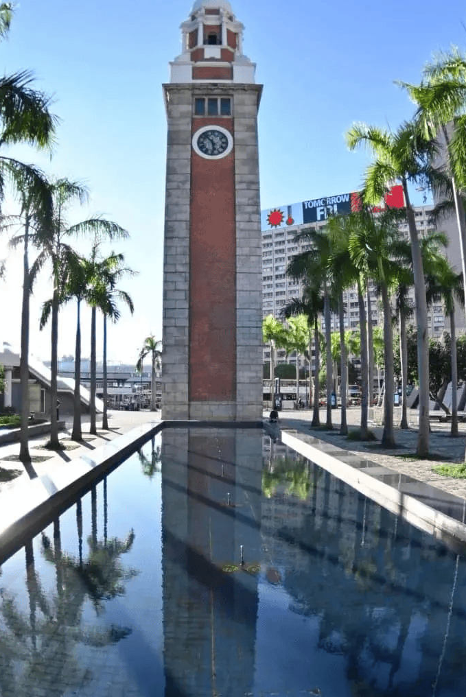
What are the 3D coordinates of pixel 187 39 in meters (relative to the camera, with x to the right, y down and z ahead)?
(-2.44, -16.26, 41.51)

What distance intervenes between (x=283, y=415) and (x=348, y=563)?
41768 millimetres

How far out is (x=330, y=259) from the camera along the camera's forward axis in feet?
88.0

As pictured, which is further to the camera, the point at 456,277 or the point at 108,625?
the point at 456,277

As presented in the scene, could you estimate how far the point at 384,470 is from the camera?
1580 centimetres

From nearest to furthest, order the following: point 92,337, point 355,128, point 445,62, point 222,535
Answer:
1. point 222,535
2. point 445,62
3. point 355,128
4. point 92,337

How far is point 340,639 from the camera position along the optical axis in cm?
606

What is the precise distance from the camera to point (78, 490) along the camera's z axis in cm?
1398

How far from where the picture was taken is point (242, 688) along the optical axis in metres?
5.07

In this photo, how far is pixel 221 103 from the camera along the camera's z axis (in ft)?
128

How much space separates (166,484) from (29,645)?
9617mm

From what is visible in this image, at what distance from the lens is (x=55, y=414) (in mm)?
22765

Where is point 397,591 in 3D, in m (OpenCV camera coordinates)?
(1.57, 2.32, 7.45)

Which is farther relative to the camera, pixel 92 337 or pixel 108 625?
pixel 92 337

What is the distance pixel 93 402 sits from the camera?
97.3 ft

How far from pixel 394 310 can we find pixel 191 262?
34.2 feet

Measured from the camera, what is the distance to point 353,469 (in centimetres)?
1597

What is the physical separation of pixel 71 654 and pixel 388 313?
61.7 ft

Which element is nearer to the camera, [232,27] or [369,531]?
[369,531]

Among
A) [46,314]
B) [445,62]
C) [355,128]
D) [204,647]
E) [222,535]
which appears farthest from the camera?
[46,314]

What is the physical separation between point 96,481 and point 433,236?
585 inches

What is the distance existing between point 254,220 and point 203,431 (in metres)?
11.8

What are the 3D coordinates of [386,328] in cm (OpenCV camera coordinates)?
(443, -58, 2275)
